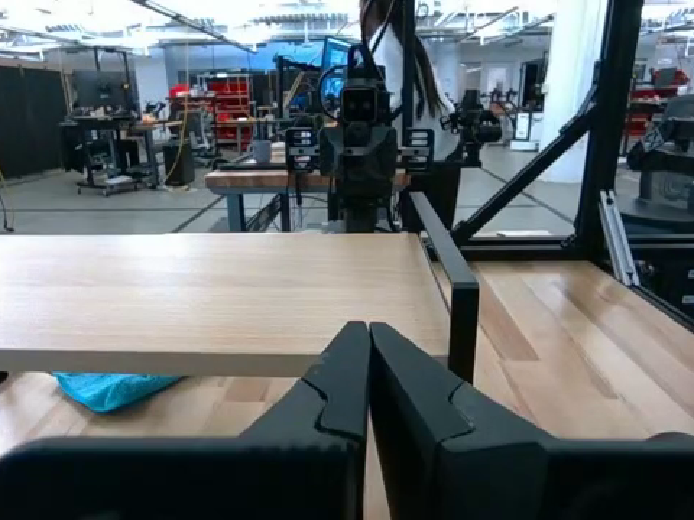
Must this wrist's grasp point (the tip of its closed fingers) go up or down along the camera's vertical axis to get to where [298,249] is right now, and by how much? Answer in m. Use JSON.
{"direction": "up", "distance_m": 0.028}

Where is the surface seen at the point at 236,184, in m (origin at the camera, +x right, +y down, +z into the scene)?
(-0.426, -0.291, 1.786)

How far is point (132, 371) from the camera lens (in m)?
0.200

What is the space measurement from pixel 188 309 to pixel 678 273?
79.1 centimetres

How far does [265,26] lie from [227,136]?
1.022 meters

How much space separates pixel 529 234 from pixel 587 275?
16.3cm

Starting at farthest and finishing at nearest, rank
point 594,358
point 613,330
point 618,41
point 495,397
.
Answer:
point 618,41, point 613,330, point 594,358, point 495,397

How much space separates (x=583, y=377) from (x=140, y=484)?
1.546ft

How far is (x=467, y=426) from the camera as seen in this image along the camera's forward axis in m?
0.061

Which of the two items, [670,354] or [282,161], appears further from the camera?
[282,161]

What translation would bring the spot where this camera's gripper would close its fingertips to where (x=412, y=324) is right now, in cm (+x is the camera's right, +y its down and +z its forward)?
(2.4, 1.0, 11.0)

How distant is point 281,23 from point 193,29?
0.796m

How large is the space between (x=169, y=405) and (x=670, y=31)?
461.4 centimetres

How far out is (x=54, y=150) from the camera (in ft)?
13.985

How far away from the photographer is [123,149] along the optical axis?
4.392 metres

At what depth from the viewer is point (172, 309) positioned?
0.775 feet

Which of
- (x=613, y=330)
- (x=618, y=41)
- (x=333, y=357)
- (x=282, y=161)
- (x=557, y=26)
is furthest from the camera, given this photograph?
(x=557, y=26)

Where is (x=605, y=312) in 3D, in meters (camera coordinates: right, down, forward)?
(0.308, 0.063, 0.566)

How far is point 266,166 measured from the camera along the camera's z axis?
1905 mm

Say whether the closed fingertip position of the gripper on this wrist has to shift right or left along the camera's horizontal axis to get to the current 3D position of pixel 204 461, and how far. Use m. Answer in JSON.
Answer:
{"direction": "left", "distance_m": 0.017}

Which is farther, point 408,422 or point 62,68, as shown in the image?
point 62,68

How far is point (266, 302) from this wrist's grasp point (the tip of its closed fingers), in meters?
0.144

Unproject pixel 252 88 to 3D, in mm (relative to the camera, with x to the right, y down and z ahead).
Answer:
(-827, -1490, 4053)

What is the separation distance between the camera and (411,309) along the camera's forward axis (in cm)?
23.4

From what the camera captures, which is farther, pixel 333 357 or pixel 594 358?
pixel 594 358

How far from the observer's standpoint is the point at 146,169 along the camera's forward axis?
178.09 inches

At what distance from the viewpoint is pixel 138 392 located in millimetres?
402
